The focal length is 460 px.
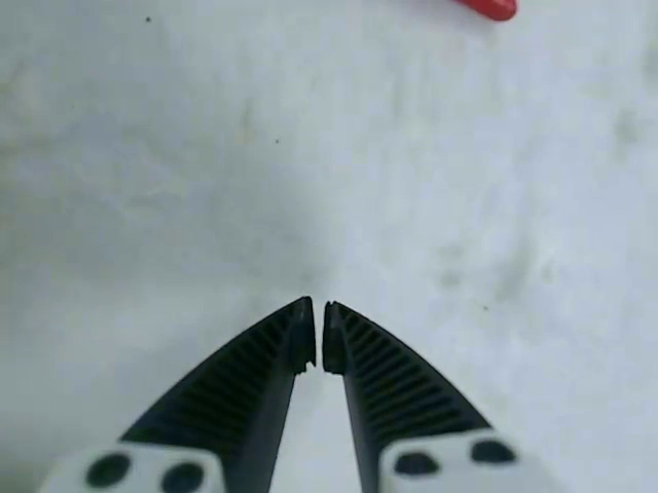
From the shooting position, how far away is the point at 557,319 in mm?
139

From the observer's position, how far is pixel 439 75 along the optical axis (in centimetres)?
11.9

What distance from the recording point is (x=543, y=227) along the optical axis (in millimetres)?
131

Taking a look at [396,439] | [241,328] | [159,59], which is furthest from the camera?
[241,328]

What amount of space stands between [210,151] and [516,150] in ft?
0.27

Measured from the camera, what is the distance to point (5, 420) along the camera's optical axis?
0.455ft

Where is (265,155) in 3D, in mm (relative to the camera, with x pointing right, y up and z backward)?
(-19, 24, -122)

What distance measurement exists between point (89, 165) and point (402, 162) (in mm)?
81

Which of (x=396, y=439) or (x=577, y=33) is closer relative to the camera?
(x=396, y=439)

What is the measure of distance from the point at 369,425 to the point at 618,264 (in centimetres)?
9.4

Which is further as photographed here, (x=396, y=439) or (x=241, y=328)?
(x=241, y=328)

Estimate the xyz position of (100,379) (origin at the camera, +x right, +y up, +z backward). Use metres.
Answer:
(-0.070, -0.039, -0.137)

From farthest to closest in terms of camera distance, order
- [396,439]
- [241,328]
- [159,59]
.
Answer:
[241,328]
[159,59]
[396,439]

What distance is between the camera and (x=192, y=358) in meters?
0.14

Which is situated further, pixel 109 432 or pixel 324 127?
pixel 109 432

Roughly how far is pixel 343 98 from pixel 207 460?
88 millimetres

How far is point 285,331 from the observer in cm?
11.2

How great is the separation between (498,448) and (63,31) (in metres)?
0.13

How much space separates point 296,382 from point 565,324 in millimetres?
83

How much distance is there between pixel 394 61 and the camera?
11.7 centimetres

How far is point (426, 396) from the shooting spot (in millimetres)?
92

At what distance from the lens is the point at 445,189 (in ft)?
0.41

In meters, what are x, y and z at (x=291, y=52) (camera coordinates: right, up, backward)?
(-0.012, 0.048, -0.116)
